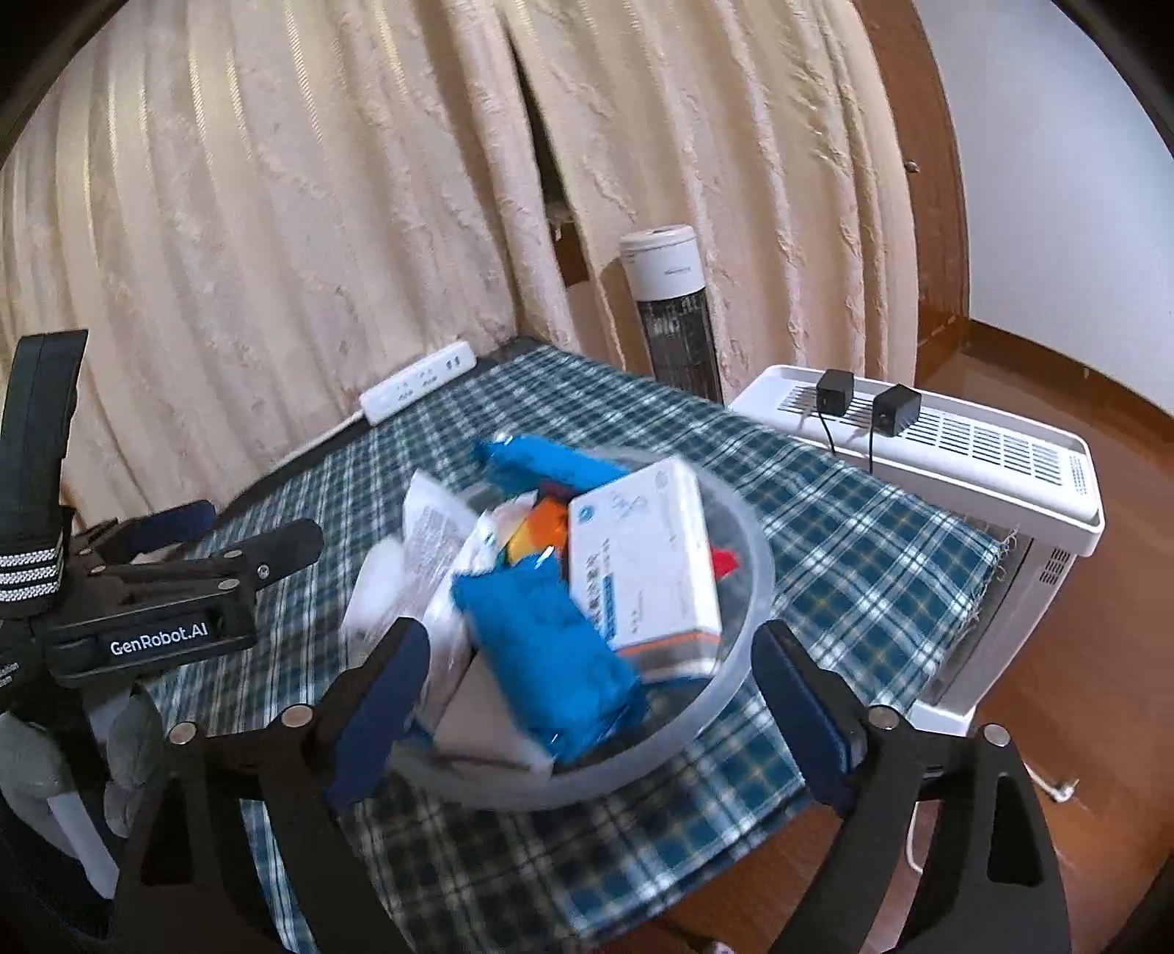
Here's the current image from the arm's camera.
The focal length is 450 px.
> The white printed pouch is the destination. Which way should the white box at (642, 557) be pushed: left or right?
left
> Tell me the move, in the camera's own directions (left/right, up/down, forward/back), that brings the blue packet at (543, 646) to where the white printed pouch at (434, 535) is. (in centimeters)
6.0 centimetres left, 3.7 centimetres up, 5.4 centimetres forward
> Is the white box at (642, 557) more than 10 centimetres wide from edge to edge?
no
